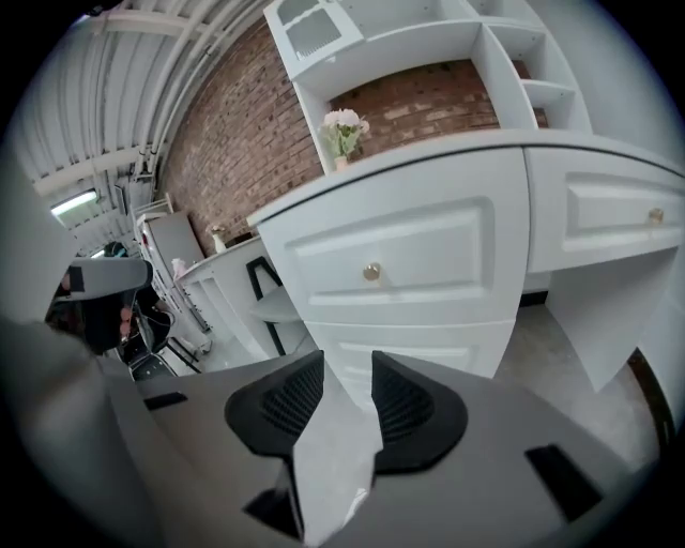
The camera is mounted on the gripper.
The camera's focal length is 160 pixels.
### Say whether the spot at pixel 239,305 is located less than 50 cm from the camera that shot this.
no

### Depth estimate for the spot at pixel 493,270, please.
14.9 cm

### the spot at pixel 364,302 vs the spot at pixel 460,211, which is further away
the spot at pixel 364,302

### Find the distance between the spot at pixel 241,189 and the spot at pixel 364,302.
136.7 cm

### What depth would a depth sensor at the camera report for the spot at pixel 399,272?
20.0 cm

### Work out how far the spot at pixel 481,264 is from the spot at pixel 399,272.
9.9 cm

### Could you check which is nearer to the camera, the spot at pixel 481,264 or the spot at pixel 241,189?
the spot at pixel 481,264

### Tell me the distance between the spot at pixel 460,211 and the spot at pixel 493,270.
8.2 cm

